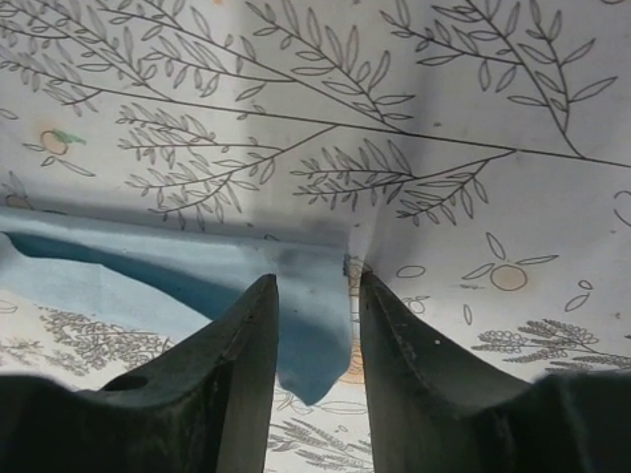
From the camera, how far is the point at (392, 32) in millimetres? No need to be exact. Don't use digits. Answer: One hundred three millimetres
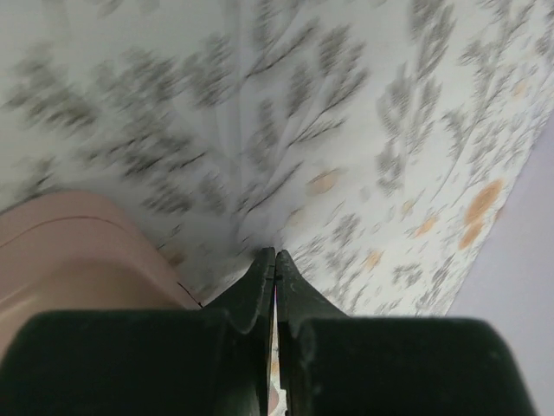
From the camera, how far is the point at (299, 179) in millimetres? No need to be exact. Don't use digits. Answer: One hundred thirty-six millimetres
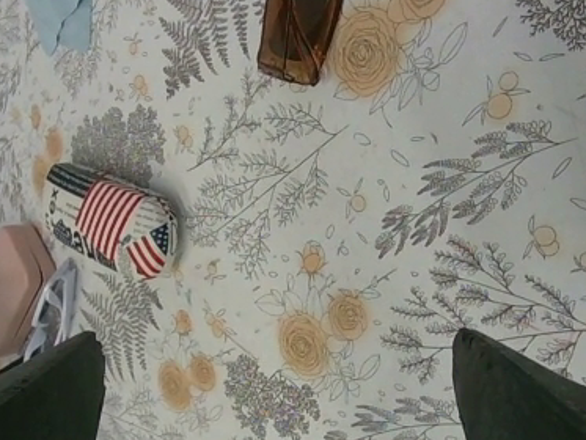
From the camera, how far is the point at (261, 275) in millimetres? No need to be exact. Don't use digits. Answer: Three hundred eighty-eight millimetres
